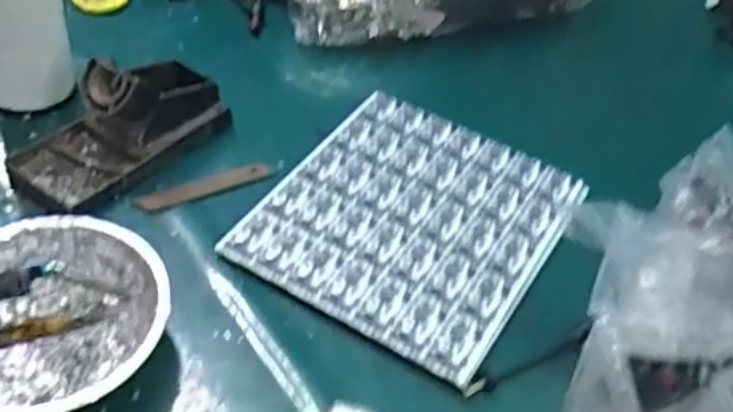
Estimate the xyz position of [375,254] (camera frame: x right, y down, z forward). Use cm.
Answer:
(0.6, 3.1, 49.0)

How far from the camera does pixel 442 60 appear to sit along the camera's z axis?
684 mm

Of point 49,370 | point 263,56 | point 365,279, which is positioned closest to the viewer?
point 49,370

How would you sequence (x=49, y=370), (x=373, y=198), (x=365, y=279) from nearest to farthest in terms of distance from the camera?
1. (x=49, y=370)
2. (x=365, y=279)
3. (x=373, y=198)

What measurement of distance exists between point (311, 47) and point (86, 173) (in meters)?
0.22

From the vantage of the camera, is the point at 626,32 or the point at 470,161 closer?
the point at 470,161

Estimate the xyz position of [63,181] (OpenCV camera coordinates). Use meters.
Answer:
(-0.207, -0.017, 0.521)

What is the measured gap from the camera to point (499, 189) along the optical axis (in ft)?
1.76

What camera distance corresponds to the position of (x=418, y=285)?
1.558 feet

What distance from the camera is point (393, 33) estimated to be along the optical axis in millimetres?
657

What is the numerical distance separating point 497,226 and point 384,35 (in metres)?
0.23

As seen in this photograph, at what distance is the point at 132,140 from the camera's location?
0.53 m

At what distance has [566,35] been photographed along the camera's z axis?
70.6 centimetres

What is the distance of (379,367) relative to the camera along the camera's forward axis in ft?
1.44

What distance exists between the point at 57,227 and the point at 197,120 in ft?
0.48

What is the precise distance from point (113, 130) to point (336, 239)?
6.90 inches

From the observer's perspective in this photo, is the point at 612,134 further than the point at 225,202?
Yes

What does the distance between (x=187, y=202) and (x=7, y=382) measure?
0.17m

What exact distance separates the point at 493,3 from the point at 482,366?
1.160 feet

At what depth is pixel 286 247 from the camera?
1.607 feet

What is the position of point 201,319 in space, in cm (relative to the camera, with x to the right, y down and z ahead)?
(-9.9, 6.8, 45.6)

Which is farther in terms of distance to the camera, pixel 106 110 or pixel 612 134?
pixel 612 134

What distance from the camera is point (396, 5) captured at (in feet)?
2.11
